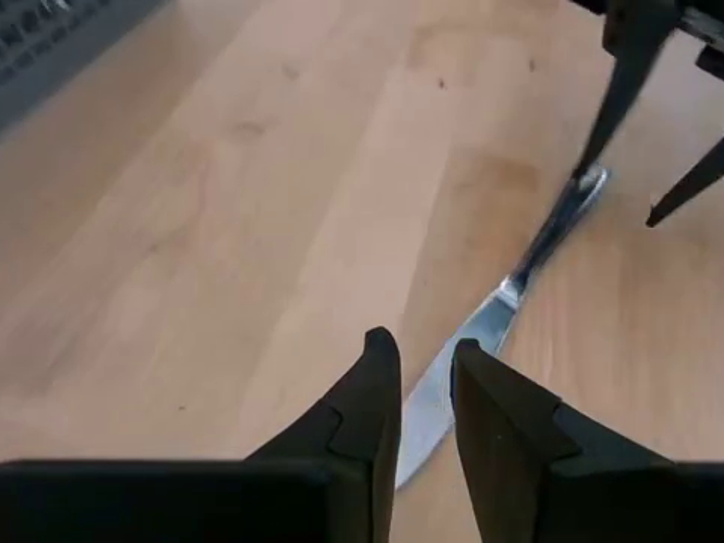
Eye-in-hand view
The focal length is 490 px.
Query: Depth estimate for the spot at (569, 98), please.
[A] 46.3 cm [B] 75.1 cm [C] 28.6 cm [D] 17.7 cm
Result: C
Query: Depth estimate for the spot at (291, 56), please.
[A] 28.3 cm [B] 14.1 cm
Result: A
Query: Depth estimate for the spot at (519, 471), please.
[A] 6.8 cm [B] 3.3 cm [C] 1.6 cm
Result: A
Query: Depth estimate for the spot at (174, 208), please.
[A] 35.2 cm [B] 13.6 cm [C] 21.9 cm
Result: C
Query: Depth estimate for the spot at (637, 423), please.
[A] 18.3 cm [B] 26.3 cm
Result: A
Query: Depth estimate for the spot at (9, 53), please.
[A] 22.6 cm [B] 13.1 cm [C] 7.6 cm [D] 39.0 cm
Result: A
